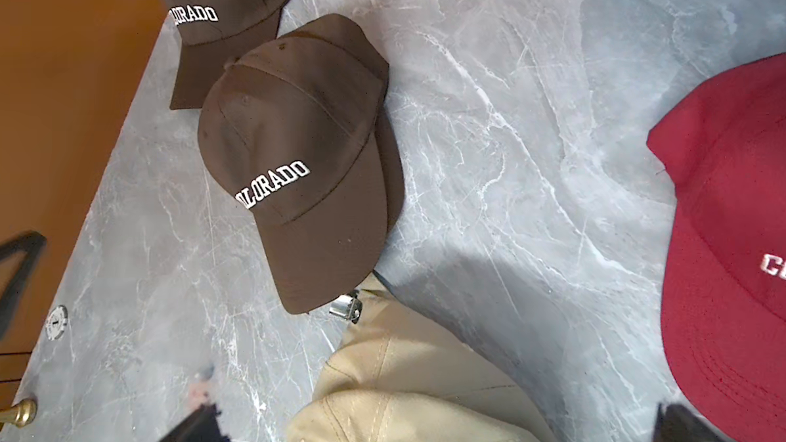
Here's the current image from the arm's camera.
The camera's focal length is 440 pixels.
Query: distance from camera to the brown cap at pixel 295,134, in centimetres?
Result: 37.7 cm
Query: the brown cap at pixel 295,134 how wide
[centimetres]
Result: 15.4 cm
